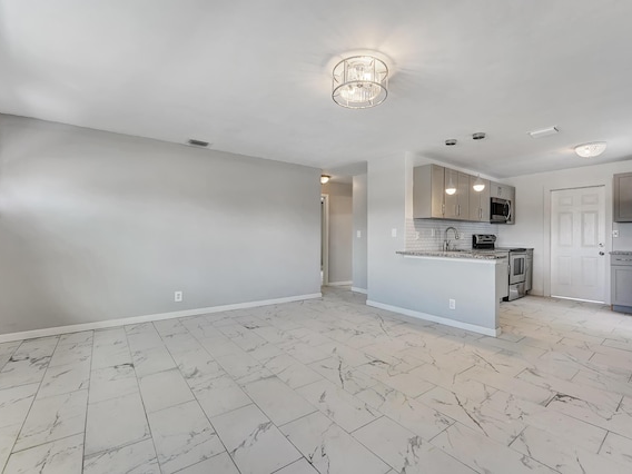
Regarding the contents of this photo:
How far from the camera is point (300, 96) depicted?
2.78 metres

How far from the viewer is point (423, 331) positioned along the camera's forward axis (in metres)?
3.70

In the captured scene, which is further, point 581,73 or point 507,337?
point 507,337

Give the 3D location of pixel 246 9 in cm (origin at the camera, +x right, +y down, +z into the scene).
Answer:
(-38, -126, 174)

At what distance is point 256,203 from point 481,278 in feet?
11.1

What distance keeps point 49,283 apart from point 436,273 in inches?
182

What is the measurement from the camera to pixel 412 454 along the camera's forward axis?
163 centimetres

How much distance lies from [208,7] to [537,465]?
2967 mm

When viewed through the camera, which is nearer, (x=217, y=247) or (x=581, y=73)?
(x=581, y=73)

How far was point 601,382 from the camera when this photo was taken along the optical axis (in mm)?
2431

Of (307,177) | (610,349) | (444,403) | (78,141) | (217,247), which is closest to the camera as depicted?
(444,403)

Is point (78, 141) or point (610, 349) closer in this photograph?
point (610, 349)

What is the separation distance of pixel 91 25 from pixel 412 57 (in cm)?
202

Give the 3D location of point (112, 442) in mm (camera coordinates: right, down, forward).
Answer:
(-1138, 1152, 1773)

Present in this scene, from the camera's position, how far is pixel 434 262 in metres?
4.14

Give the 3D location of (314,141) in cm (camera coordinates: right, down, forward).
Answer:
(-2, -125, 411)

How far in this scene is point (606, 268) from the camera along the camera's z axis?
5.18 meters

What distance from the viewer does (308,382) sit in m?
2.44

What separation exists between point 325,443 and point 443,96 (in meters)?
2.79

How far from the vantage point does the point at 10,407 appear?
2.12m

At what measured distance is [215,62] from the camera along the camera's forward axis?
7.47 ft

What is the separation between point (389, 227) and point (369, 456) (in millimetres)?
3516

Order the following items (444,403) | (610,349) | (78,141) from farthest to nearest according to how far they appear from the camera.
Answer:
(78,141), (610,349), (444,403)
